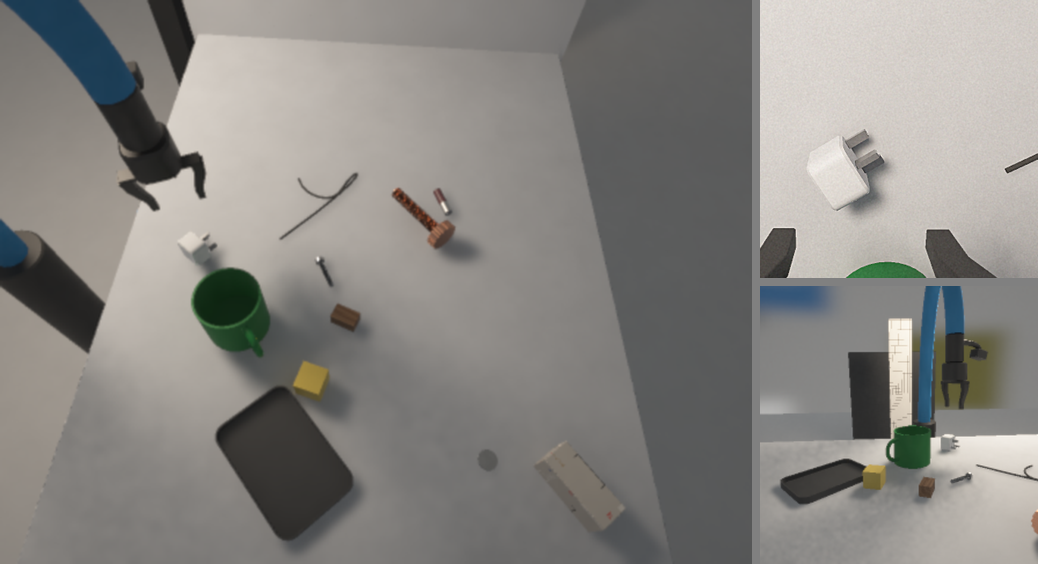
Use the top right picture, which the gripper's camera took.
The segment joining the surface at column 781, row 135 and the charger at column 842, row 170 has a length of 6.0cm.
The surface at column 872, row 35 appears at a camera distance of 23.5cm.
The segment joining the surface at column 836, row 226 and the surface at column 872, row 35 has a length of 14.8cm.
